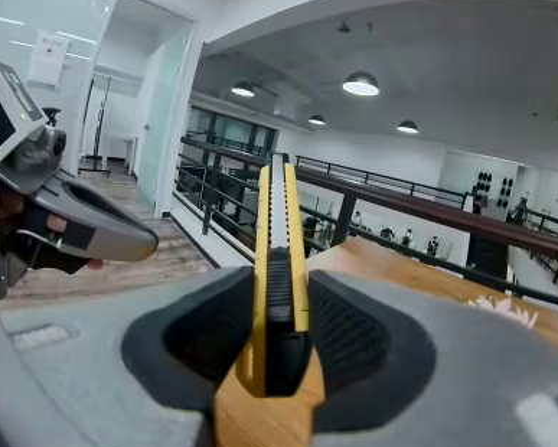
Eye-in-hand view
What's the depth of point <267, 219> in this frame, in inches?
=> roughly 5.5 inches
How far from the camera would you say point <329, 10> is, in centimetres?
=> roughly 102.2 centimetres
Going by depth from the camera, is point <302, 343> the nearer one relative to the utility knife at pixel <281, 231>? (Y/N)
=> Y
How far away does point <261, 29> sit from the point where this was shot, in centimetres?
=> roughly 144.6 centimetres
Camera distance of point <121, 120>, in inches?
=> roughly 138.0 inches
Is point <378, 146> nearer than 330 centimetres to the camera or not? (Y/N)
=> N
